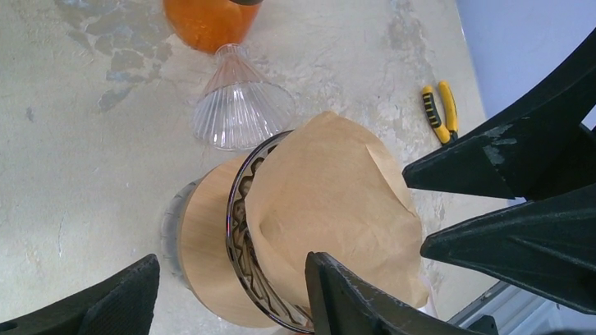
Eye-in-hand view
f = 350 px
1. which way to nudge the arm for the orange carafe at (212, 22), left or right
Left.
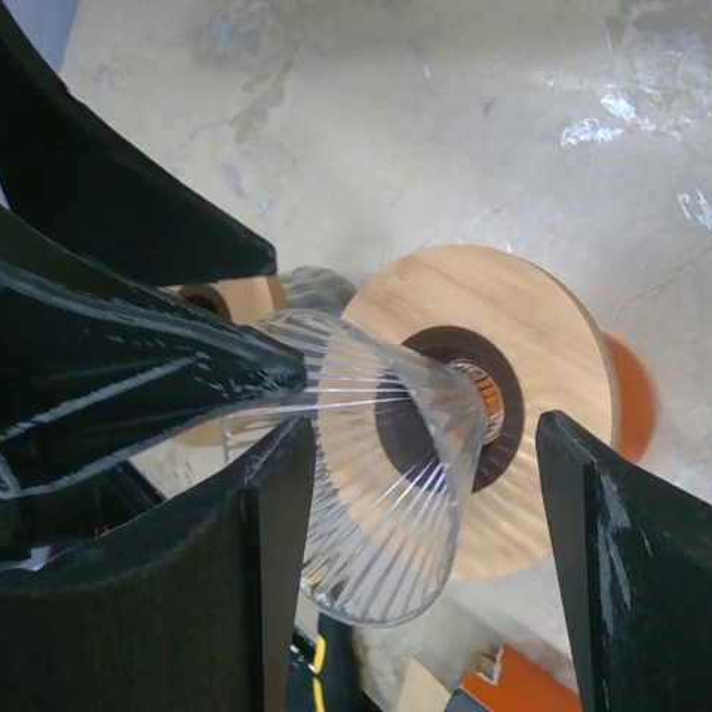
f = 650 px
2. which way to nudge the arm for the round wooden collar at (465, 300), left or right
Right.
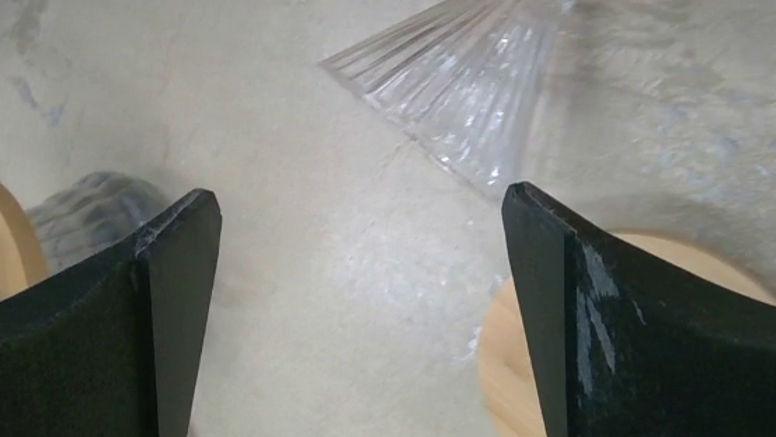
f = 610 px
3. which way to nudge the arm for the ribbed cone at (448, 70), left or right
Right.
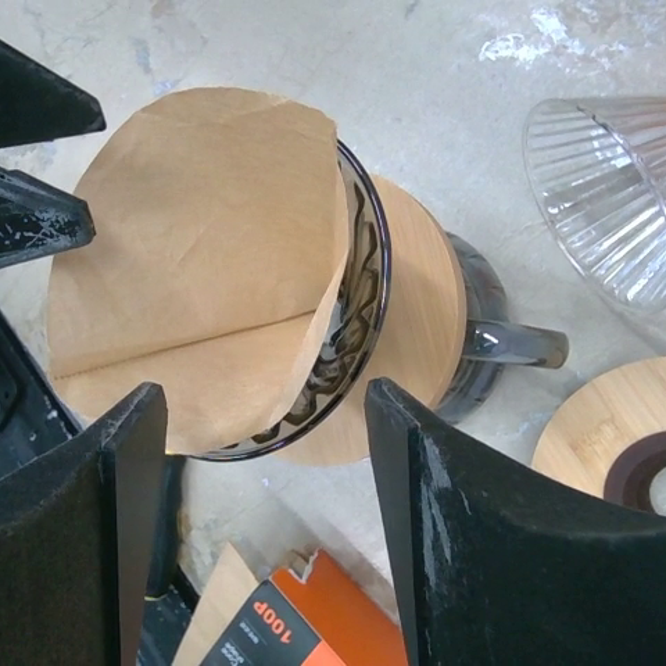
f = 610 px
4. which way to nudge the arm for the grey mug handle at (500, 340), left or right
Right.
